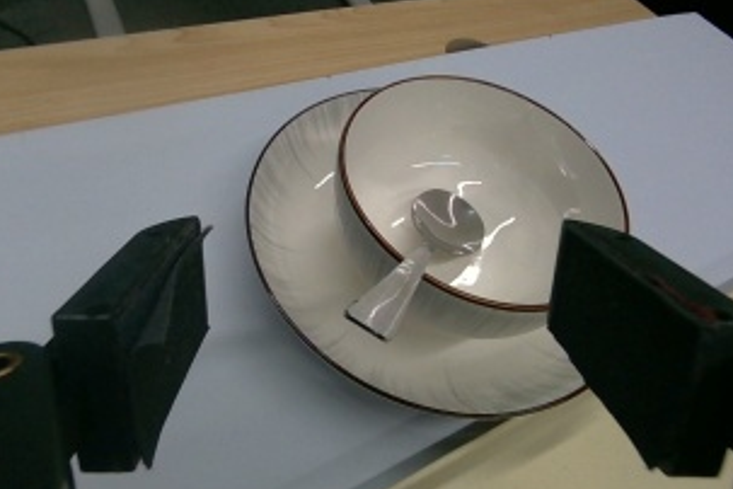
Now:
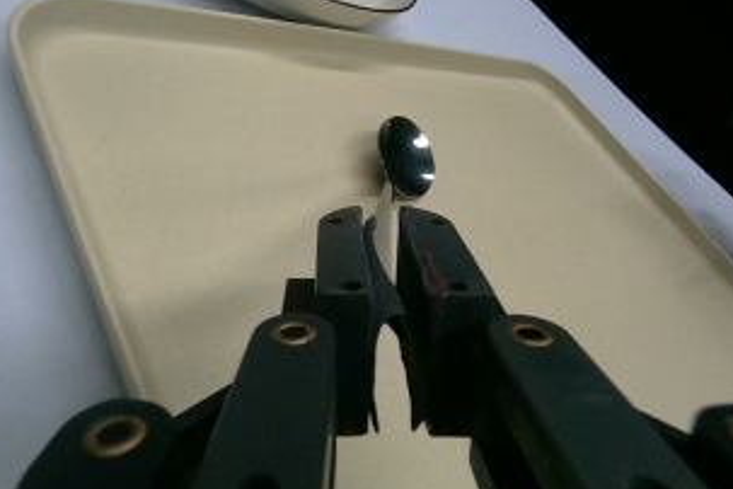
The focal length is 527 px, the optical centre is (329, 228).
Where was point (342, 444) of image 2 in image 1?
out of view
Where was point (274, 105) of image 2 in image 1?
out of view
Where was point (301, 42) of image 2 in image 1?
[502, 439]
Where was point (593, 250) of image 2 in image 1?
out of view
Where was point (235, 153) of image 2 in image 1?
out of view
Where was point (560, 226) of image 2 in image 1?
out of view
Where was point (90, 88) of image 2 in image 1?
out of view
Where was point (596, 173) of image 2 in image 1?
out of view
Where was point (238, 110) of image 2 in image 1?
out of view
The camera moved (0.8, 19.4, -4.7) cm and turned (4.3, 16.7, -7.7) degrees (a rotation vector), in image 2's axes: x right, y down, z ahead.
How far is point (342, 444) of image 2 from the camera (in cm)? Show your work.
Same point in image 1: out of view, so can't triangulate
Depth ≈ 14.3 cm
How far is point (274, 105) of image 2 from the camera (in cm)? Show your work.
Same point in image 1: out of view, so can't triangulate
Depth ≈ 22.5 cm
